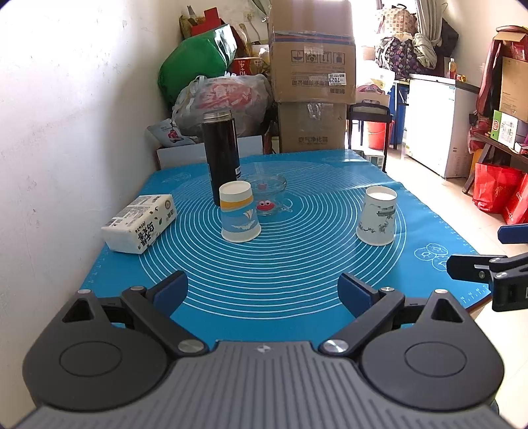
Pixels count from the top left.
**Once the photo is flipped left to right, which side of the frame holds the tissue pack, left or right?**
Right

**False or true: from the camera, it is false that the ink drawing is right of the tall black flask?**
False

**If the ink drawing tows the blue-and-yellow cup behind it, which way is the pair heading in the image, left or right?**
Right

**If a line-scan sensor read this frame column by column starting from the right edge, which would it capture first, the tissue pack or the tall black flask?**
The tall black flask

